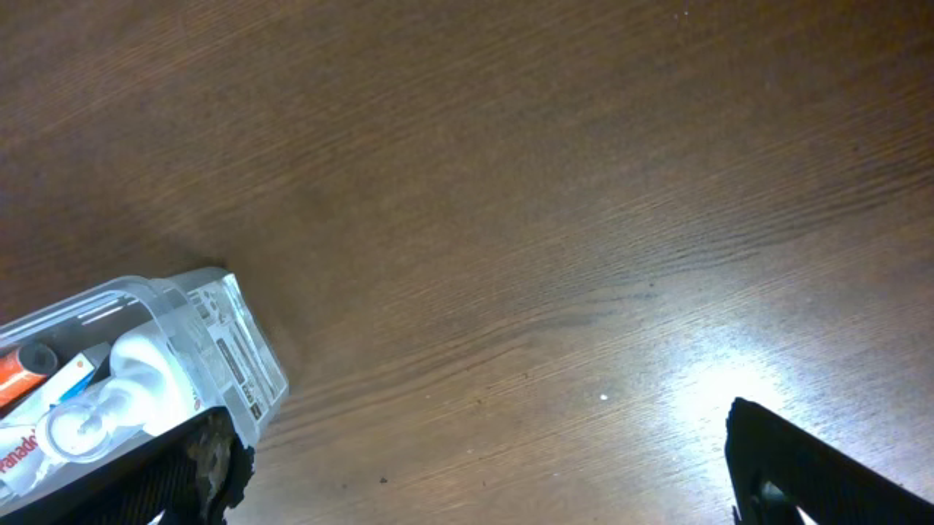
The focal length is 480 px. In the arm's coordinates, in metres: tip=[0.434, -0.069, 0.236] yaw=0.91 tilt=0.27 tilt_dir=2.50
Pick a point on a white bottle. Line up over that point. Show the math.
White bottle: at (143, 400)
Spot straight below the gripper: (466, 254)
Offset right in the image: about -0.165 m
Offset up in the image: about -0.063 m
Image right, in the arm's axes = (cos(yaw), sin(yaw)) = (cos(0.91), sin(0.91)) = (0.614, 0.790)
Image up, in the arm's axes = (-sin(yaw), cos(yaw)) = (-0.790, 0.614)
Move = offset right * image right + offset up * image up = -0.165 * (0.614, 0.790) + (-0.063) * (-0.790, 0.614) = (-0.052, -0.169) m
New position = tip + move = (0.434, -0.069) + (-0.052, -0.169) = (0.382, -0.238) m
Distance to move = sqrt((-0.052)^2 + (-0.169)^2) = 0.177 m
Already lined up (within 0.02 m)? 0.177 >= 0.02, so no
